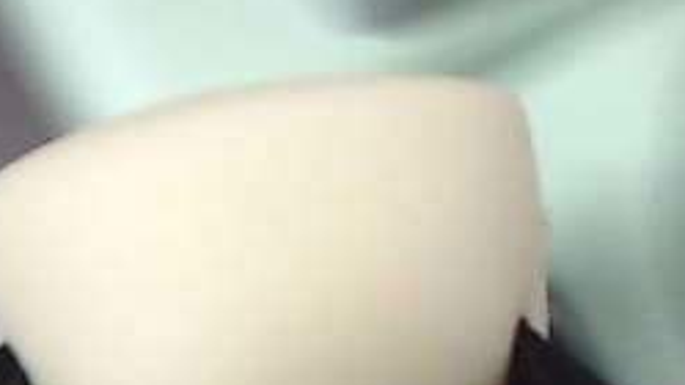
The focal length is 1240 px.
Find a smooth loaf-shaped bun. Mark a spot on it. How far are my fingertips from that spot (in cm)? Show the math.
Where the fingertips would meet: pixel (276, 365), depth: about 12.3 cm
Smooth loaf-shaped bun: pixel (259, 292), depth: about 10.5 cm
Forward = object depth - fingertip depth = 10.5 - 12.3 = -1.8 cm
Right of the fingertips: about -0.2 cm
Down from the fingertips: about -1.1 cm
Straight-line distance = sqrt(forward^2 + right^2 + down^2) = sqrt((-1.8)^2 + (-0.2)^2 + (-1.1)^2) = 2.1 cm
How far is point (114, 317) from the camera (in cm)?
10.6
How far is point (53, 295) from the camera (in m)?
0.109
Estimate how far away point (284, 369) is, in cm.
10.4
